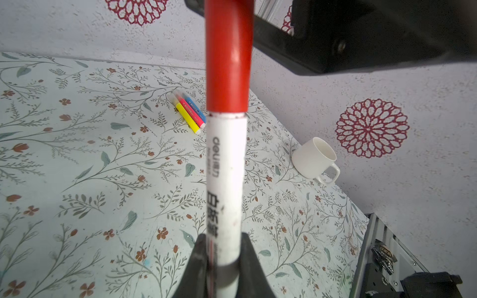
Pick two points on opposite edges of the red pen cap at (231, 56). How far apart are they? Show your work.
True size ≈ 1.4 cm
Endpoints: (206, 56), (251, 56)
Size in the image = 251 − 206 = 45 px
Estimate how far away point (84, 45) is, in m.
0.419
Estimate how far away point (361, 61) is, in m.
0.073
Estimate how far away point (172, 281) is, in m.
0.224
